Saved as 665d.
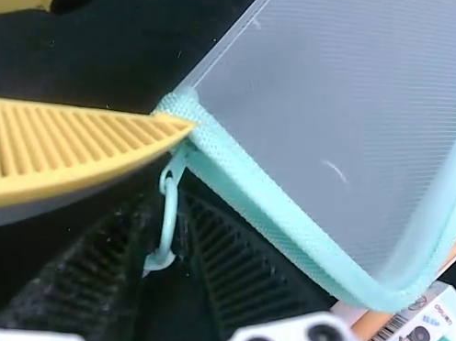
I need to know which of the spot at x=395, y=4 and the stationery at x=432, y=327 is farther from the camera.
The stationery at x=432, y=327.
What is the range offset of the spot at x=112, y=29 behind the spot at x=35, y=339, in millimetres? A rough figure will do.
135 millimetres.
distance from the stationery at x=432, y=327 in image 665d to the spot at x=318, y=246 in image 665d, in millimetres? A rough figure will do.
127 millimetres.
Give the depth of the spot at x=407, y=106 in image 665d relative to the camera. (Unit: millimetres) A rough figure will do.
201 millimetres.
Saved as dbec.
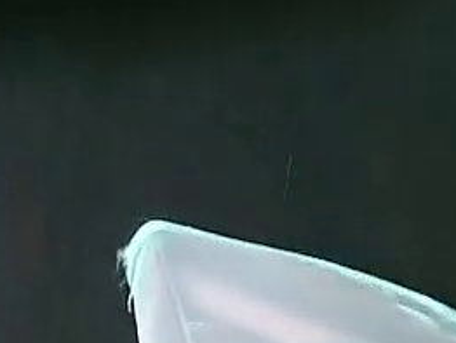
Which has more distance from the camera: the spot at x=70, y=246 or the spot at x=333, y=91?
The spot at x=333, y=91.
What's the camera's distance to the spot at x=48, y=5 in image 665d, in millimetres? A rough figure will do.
134 millimetres.
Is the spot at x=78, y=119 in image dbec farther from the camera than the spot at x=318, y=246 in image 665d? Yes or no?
Yes.
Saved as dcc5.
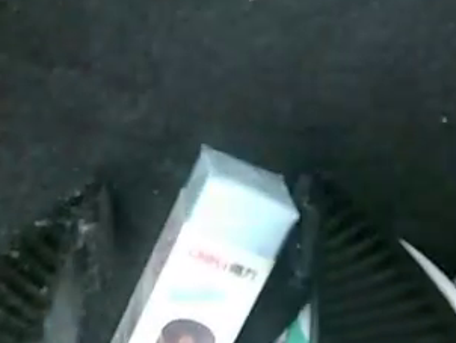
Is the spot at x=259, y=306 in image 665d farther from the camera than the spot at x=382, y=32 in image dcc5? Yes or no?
No.
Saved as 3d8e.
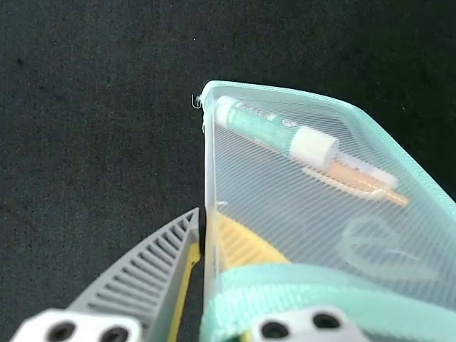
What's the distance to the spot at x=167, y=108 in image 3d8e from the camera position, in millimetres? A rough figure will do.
247 millimetres.
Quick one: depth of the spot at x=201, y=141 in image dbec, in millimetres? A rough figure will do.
421 millimetres.
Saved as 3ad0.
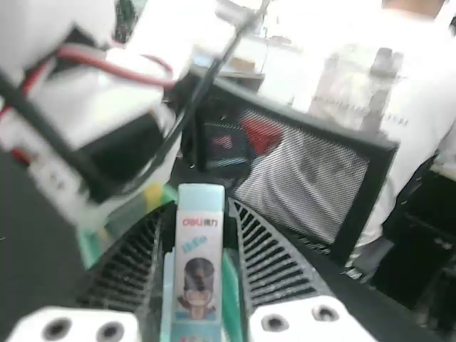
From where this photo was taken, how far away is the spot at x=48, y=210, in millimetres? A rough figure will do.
422 millimetres.
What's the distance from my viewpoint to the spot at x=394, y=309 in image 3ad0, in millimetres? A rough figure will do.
414 millimetres.
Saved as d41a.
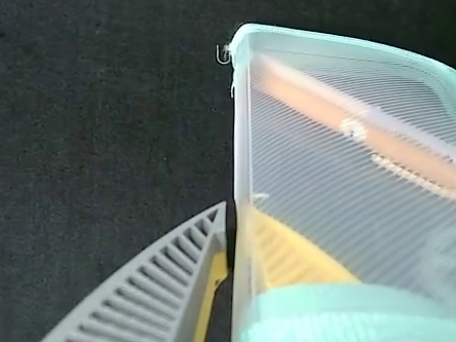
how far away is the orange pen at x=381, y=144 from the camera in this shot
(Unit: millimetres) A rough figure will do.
201 millimetres.
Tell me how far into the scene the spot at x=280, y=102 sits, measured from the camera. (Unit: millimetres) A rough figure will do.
208 millimetres.
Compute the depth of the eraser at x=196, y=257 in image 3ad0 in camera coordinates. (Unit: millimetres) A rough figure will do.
120 millimetres.
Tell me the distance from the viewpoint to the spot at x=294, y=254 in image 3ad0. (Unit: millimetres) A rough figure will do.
99 millimetres.
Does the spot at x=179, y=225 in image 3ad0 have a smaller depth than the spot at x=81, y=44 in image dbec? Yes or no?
Yes.
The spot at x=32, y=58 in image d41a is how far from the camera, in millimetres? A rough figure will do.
253 millimetres.
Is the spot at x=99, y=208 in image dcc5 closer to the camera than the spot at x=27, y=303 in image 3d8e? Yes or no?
Yes.
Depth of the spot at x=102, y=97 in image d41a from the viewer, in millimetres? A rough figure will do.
255 millimetres.
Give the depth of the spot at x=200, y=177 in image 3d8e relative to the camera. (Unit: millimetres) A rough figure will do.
255 millimetres.
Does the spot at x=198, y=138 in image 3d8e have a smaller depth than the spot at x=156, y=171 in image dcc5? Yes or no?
No.
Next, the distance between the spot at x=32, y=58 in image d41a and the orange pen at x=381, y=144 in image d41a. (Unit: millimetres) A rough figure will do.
185 millimetres.
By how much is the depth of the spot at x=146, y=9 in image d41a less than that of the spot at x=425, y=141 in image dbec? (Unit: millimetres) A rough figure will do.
183 millimetres.
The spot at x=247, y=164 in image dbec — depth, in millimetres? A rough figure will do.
413 millimetres.
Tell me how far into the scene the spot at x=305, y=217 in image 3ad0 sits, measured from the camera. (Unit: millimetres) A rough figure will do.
597 millimetres.
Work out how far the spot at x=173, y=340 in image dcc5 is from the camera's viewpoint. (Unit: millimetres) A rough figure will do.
130 millimetres.
